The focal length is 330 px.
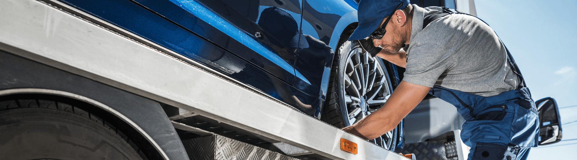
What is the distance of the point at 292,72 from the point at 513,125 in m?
0.99

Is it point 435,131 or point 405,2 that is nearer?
point 405,2

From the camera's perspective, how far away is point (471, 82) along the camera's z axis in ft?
5.08

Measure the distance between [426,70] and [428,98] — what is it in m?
1.34

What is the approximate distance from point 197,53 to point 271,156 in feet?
1.57

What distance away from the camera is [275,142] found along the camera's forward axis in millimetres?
1150

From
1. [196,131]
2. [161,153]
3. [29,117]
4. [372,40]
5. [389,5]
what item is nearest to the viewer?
[29,117]

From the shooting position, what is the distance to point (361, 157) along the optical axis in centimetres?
131

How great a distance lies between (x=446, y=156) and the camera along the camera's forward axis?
245 cm

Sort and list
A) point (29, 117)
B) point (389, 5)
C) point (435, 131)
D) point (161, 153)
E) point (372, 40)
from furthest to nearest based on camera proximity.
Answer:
point (435, 131) > point (372, 40) > point (389, 5) > point (161, 153) > point (29, 117)

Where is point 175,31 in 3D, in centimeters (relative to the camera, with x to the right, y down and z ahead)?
(-33, -14, 97)

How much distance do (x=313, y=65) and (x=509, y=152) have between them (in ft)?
3.08

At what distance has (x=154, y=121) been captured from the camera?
782 millimetres

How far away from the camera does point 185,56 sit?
980 millimetres

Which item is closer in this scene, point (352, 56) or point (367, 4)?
point (367, 4)

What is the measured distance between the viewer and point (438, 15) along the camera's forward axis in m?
1.54

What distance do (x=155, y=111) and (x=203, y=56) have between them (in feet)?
0.98

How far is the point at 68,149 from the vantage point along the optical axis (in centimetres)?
67

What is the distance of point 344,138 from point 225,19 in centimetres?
62

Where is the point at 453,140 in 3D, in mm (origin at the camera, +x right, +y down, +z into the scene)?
(1223, 448, 2457)

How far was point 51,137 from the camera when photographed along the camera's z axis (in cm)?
65

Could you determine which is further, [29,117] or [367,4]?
[367,4]

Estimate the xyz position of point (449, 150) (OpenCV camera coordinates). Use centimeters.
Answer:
(119, 52, 245)
